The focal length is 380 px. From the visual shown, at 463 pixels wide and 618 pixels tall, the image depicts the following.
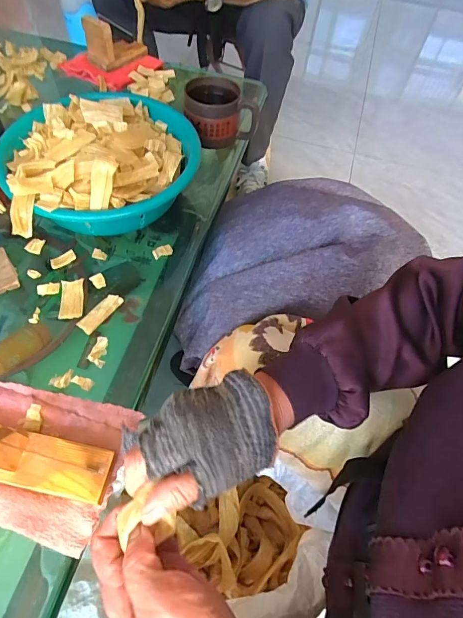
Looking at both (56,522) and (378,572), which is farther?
(56,522)

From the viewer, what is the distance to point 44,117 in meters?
0.55

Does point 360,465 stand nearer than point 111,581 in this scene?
No

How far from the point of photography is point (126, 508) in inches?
10.10

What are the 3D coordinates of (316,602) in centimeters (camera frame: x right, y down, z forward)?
(9.1, 31.3, 40.6)

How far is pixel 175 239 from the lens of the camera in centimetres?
95.1

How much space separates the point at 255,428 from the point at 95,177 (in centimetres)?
32.8

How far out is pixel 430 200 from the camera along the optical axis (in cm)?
140.1

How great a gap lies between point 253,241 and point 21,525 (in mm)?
442

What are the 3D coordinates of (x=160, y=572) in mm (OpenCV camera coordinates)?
(-43, 160, 229)

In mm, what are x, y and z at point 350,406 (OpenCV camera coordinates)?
(96, 78, 305)

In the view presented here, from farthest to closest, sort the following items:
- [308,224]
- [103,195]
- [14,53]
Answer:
[14,53], [308,224], [103,195]

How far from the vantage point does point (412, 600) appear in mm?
211

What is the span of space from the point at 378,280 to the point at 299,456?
11.72 inches

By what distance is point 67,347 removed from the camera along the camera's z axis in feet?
2.43

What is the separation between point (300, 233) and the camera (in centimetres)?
59.0

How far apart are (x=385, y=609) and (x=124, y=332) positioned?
2.197ft

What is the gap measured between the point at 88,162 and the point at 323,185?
1.741 ft

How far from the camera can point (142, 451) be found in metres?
0.25

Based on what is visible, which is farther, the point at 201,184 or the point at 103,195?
the point at 201,184

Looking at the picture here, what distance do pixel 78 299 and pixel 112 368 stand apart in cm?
36.1

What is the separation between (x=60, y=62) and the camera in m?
0.77

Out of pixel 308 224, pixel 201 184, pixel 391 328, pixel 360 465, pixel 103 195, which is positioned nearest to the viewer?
pixel 391 328
